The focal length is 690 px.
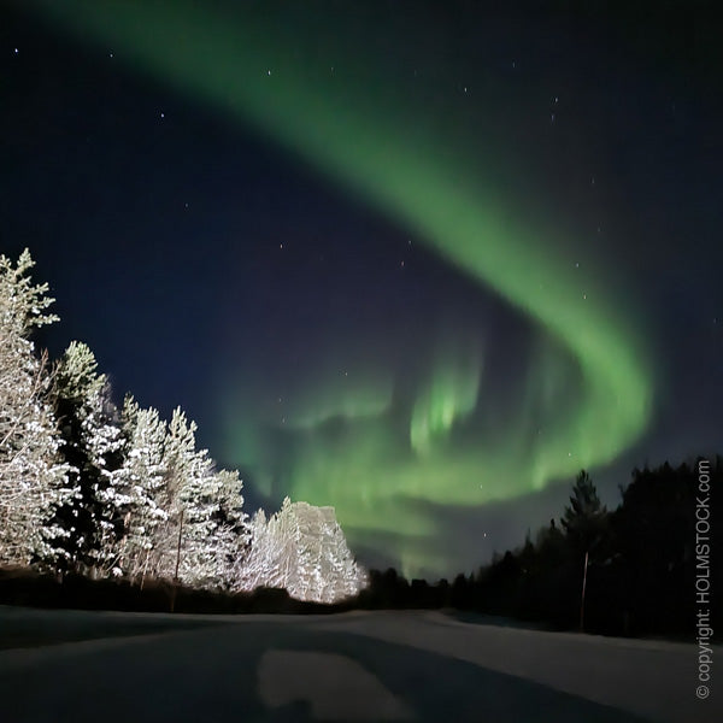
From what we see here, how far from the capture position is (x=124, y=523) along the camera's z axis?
39656 millimetres

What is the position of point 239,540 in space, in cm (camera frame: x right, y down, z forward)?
(-1071, 1567, 6075)

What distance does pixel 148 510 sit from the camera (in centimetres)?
3991

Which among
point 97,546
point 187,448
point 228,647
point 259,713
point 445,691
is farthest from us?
point 187,448

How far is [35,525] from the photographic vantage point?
27281 mm

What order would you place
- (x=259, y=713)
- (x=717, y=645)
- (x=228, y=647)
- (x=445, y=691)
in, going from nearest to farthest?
(x=259, y=713)
(x=445, y=691)
(x=228, y=647)
(x=717, y=645)

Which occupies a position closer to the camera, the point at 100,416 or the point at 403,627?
the point at 403,627

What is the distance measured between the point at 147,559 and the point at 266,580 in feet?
69.8

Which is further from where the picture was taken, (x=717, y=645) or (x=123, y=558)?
(x=123, y=558)

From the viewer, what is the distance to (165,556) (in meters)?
45.3

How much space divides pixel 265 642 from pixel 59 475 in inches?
664

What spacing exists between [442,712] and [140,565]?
133 ft

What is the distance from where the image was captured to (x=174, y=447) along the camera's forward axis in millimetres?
47312

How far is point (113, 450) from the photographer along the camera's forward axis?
36.8 meters

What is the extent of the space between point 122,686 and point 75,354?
32299 millimetres

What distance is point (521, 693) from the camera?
30.5 ft

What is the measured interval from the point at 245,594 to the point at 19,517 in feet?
80.5

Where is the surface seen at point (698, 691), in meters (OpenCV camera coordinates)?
(4.65, 4.55, 9.59)

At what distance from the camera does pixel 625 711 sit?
803 centimetres

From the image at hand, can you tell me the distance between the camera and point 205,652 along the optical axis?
12516mm

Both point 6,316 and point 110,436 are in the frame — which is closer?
point 6,316

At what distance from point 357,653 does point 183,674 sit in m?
4.77

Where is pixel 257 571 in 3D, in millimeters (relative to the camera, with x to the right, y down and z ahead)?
(-8839, 17831, 58844)
